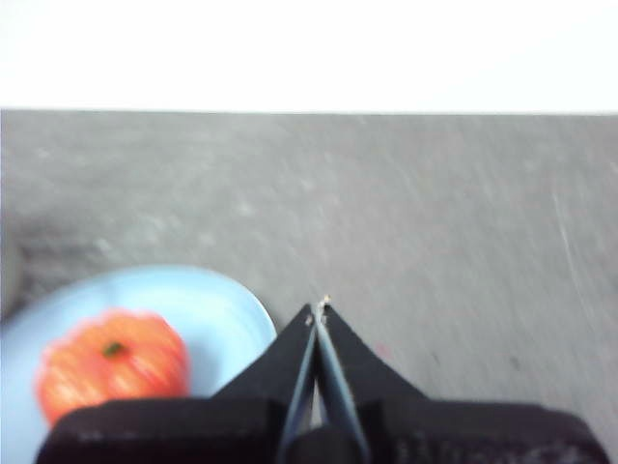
**what depth is the spot at pixel <269, 142> at
Measure in inches. Answer in a sentence.**
The distance from the camera to the spot at pixel <269, 142> is 25.1 in.

**what depth is the spot at pixel <202, 257> at
Measure in inches. Answer in a sentence.**
The distance from the camera to the spot at pixel <202, 257> is 16.1 in.

**what depth is the spot at pixel <345, 200> at
Measure in inches. Answer in a sentence.**
The distance from the camera to the spot at pixel <345, 200> is 19.2 in.

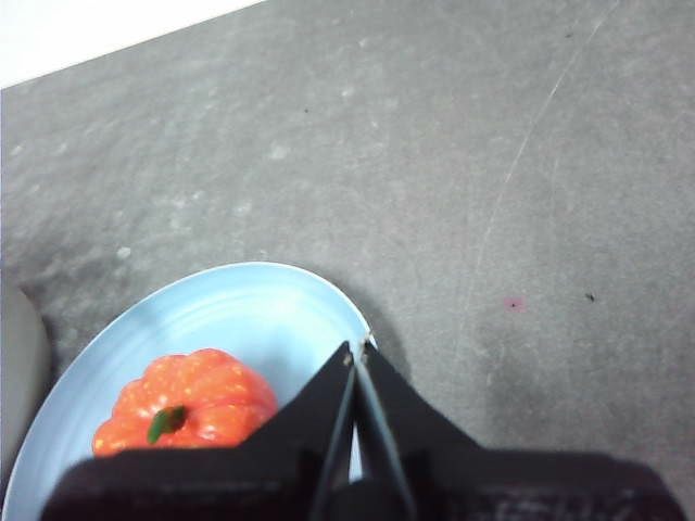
**what depth is the spot at pixel <572, 168> at
Measure in inches. Answer in a sentence.**
The distance from the camera to the spot at pixel <572, 168> is 11.9 in.

**what depth is the spot at pixel <28, 405> at
Measure in inches. Answer in a sentence.**
The distance from the camera to the spot at pixel <28, 405> is 10.7 in.

**what depth is the spot at pixel <117, 420> at
Measure in inches. Answer in a sentence.**
The distance from the camera to the spot at pixel <117, 420> is 8.4 in.

